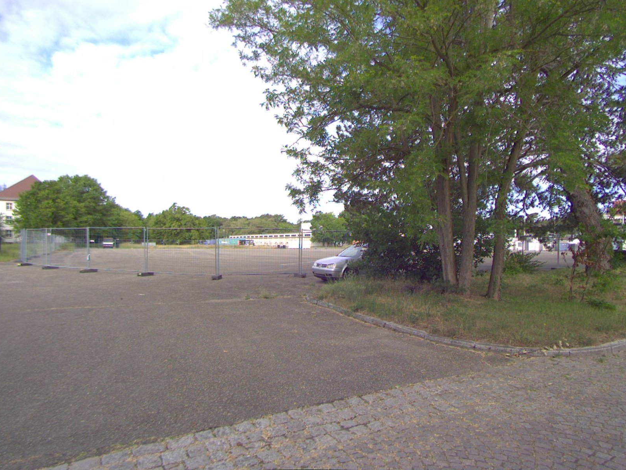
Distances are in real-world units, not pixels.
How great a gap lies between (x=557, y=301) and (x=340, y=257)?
7.02 metres

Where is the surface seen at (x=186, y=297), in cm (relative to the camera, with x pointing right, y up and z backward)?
(-326, -155, -992)

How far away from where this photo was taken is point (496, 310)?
7279mm

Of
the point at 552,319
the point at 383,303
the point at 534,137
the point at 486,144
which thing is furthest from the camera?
the point at 383,303

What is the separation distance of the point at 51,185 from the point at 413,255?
74.7 m

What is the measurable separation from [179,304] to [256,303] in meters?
1.74

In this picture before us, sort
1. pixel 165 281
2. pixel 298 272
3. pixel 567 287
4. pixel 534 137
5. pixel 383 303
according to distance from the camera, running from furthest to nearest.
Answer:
1. pixel 298 272
2. pixel 165 281
3. pixel 567 287
4. pixel 383 303
5. pixel 534 137

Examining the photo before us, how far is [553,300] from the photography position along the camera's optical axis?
328 inches

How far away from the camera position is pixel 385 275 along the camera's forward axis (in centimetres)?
1128

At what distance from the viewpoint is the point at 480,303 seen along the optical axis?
331 inches

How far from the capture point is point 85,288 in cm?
1109

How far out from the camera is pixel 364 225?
35.3 ft

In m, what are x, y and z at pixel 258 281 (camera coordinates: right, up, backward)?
(-1.87, -1.54, -13.14)

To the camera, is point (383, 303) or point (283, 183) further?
point (283, 183)

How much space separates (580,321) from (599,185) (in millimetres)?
16388

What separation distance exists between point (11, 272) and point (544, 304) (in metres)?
18.5

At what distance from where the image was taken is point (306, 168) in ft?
37.4

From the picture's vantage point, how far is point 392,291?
941 cm

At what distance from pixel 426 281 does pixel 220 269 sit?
415 inches

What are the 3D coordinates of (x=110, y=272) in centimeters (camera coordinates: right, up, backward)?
(-822, -147, -1562)

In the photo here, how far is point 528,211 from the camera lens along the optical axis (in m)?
19.9

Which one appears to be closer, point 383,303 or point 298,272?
point 383,303
